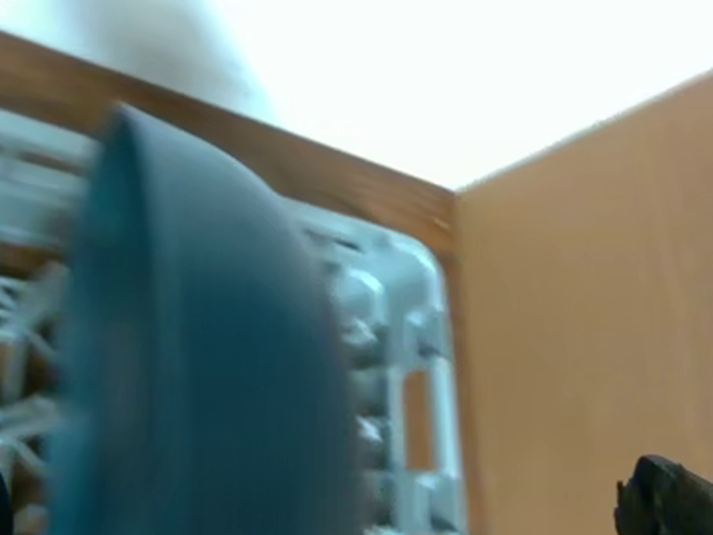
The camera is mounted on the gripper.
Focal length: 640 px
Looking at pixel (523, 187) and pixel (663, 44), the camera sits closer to pixel (663, 44).
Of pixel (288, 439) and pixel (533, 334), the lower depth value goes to pixel (288, 439).
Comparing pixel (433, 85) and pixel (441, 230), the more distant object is pixel (441, 230).
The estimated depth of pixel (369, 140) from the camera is 20 inches.
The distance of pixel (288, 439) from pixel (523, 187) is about 19 inches.
